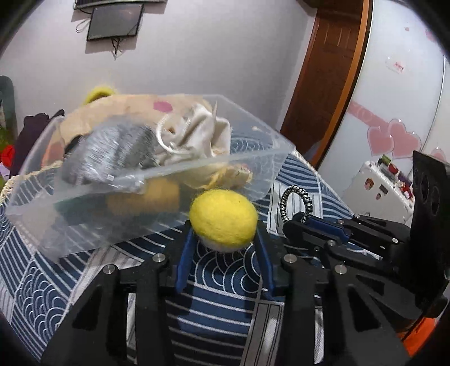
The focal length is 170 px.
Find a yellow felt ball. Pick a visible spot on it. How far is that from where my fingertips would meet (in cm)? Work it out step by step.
Where the fingertips would meet: at (225, 227), depth ≈ 13.1 cm
Yellow felt ball: at (223, 218), depth ≈ 9.7 cm
Ahead = object depth - fingertip depth = 9.7 - 13.1 = -3.4 cm
Right of the fingertips ≈ -0.1 cm
Down from the fingertips ≈ -1.5 cm
Straight-line distance = √(ahead² + right² + down²) = √((-3.4)² + (-0.1)² + (-1.5)²) = 3.7 cm
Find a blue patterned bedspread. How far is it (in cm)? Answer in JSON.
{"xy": [219, 284], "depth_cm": 11.8}
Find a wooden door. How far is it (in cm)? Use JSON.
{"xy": [328, 70], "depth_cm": 140.2}
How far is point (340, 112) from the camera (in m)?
0.97
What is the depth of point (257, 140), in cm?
19.0
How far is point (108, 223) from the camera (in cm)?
10.6
